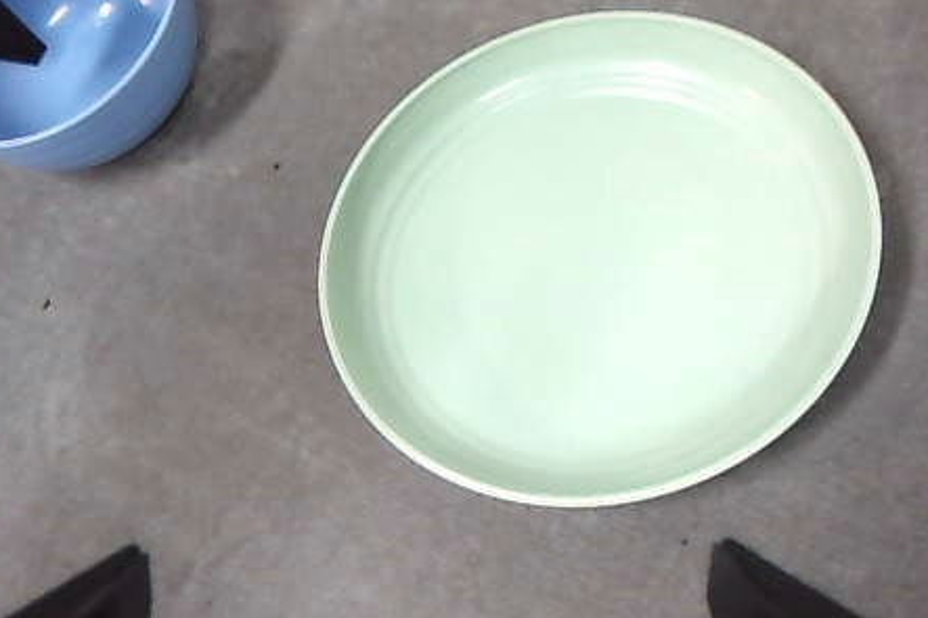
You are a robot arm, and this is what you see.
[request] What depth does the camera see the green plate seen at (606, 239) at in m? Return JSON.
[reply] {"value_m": 0.361}
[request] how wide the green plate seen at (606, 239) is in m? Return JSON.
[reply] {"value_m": 0.198}
